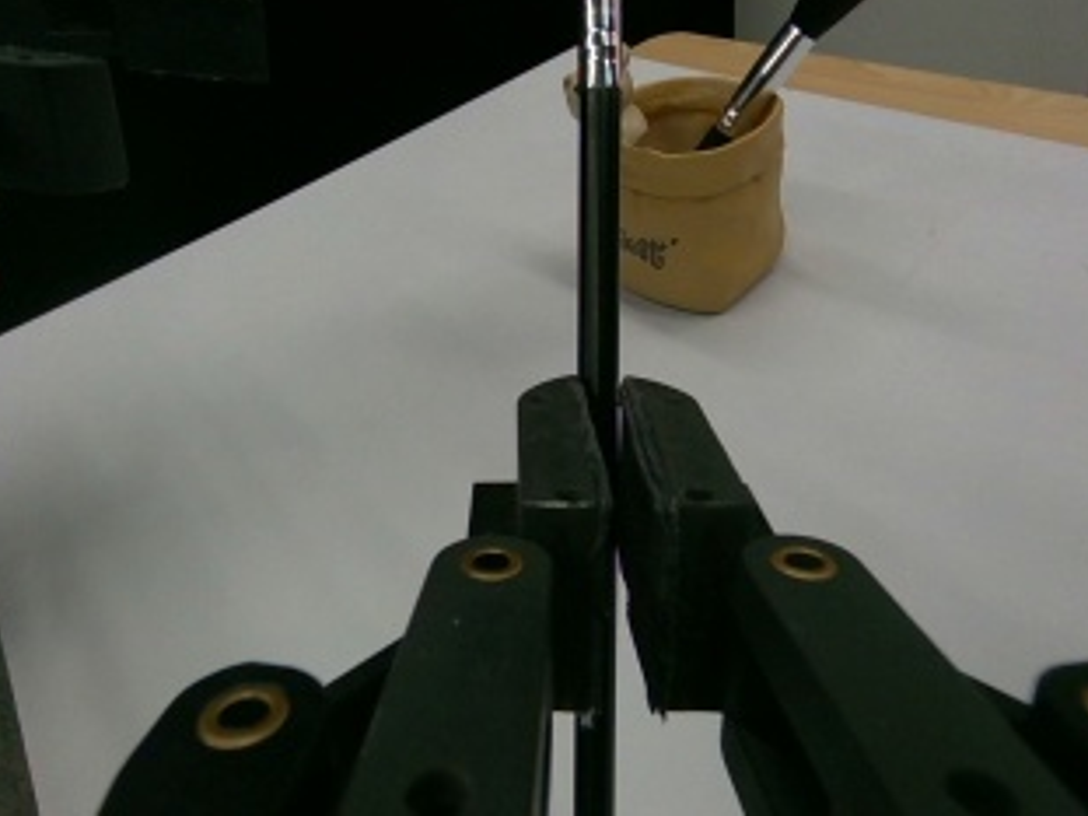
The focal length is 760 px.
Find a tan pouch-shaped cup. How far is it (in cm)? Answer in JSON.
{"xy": [701, 194], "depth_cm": 29.3}
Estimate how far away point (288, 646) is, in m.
0.25
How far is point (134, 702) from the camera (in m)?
0.25
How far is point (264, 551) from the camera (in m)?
0.28
